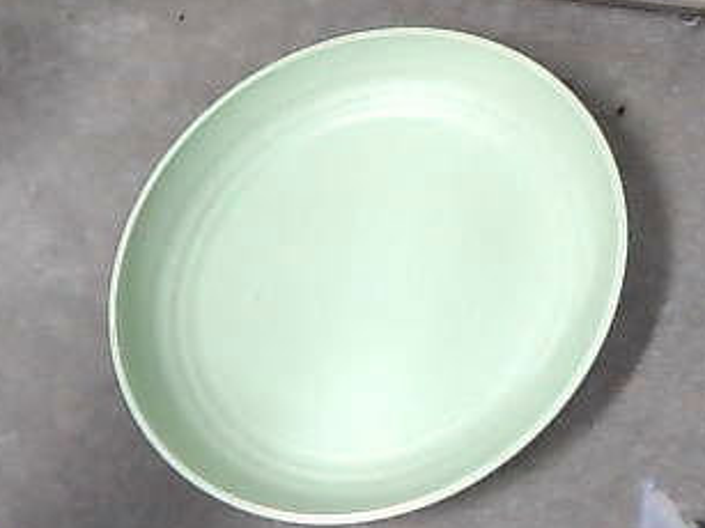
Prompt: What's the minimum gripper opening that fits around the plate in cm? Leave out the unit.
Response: 19.5

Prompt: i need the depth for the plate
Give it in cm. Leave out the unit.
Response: 39.3

